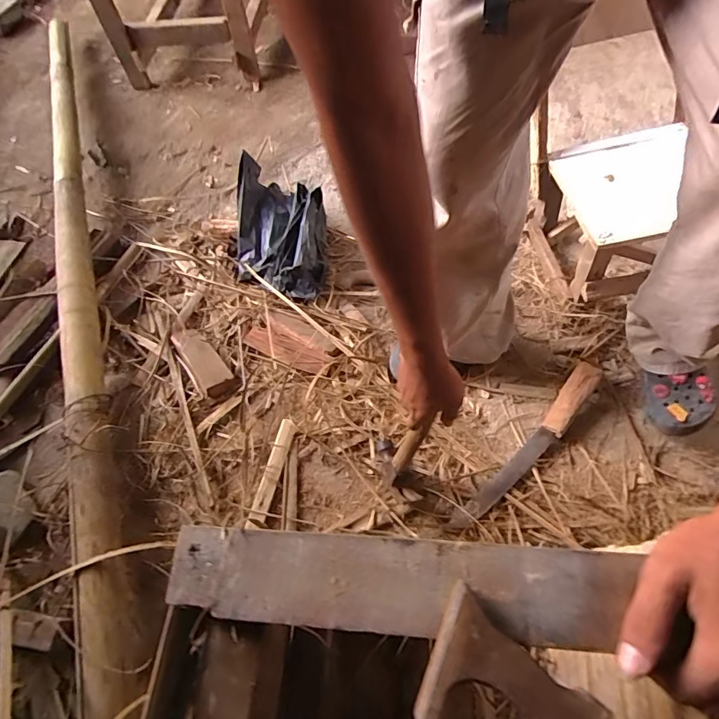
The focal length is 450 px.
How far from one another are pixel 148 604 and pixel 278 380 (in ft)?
1.432

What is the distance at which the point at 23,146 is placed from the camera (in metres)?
1.423

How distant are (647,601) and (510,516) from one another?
0.492 meters

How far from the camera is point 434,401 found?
0.525m

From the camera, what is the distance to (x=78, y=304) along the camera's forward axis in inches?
38.20

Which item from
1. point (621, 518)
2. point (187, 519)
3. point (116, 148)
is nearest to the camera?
point (621, 518)

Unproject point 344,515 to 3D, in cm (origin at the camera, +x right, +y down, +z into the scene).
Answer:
(-2.6, 27.0, 77.0)

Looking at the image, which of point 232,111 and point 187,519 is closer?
point 187,519

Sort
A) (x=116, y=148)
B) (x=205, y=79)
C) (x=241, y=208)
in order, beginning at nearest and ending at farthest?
(x=241, y=208)
(x=116, y=148)
(x=205, y=79)

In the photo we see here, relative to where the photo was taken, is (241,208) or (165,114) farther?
(165,114)

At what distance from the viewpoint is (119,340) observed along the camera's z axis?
3.273 feet

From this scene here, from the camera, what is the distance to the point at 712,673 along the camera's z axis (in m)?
0.241

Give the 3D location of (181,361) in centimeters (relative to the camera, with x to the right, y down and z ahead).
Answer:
(-37.7, 0.3, 94.2)

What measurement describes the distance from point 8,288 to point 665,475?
4.606 ft

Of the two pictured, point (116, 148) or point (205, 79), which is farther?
point (205, 79)

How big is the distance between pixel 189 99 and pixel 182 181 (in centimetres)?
43.2

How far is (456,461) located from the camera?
0.790 metres

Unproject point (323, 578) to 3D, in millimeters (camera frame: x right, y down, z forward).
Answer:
(-24, 147, 298)

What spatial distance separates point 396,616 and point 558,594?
104 millimetres

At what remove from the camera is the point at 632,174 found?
2.928 feet

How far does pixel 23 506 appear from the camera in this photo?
30.40 inches

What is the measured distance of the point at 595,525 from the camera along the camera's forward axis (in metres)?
0.710

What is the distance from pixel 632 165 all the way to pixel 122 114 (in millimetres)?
1565
